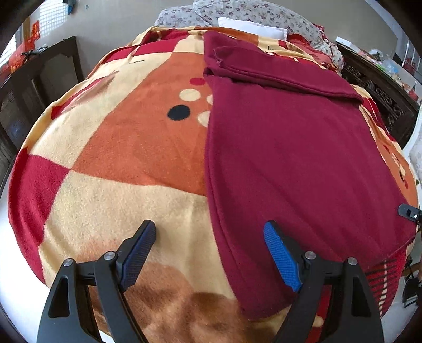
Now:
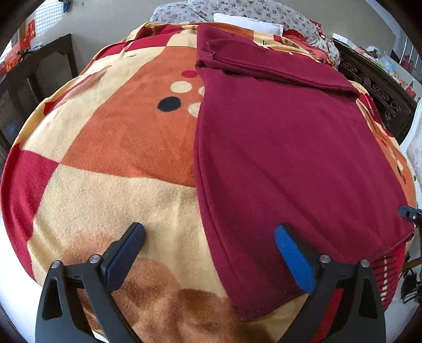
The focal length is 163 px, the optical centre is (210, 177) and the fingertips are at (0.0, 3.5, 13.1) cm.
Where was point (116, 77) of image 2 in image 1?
[125, 83]
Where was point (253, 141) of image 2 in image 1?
[260, 150]
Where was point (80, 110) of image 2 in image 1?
[89, 116]
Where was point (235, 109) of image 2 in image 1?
[243, 118]
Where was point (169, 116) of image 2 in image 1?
[179, 124]
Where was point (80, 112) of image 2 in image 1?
[89, 118]
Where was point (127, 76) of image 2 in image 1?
[135, 82]
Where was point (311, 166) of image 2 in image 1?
[314, 173]
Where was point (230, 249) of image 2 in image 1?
[237, 254]
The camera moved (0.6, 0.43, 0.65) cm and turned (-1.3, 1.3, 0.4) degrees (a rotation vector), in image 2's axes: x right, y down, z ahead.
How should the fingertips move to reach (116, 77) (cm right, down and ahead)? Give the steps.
Same point in image 1: (125, 83)
Lens distortion: too large to triangulate
Depth by eye ≈ 19.4 cm
Right of the camera ≈ -15.0 cm
Down from the camera ≈ -16.2 cm
Offset = (right, down, depth) - fingertips = (-15.0, -16.2, 19.4) - (0.0, 3.5, 13.1) = (-15.0, -19.7, 6.3) cm
Between the fingers? no
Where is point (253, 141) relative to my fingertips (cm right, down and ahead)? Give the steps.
Same point in image 1: (260, 150)
Lens distortion: small
With the camera's turn undone = (260, 150) rotated by (1.3, -1.3, -0.4) degrees = (256, 146)
Disparity in y = 146 - 141 = 5 px, too small to triangulate
Depth by eye ≈ 15.0 cm
Right of the camera ≈ 4.2 cm
Down from the camera ≈ -3.5 cm
Offset = (right, down, depth) - fingertips = (4.2, -3.5, 15.0) - (0.0, 3.5, 13.1) = (4.2, -7.0, 1.9) cm
Between the fingers? no
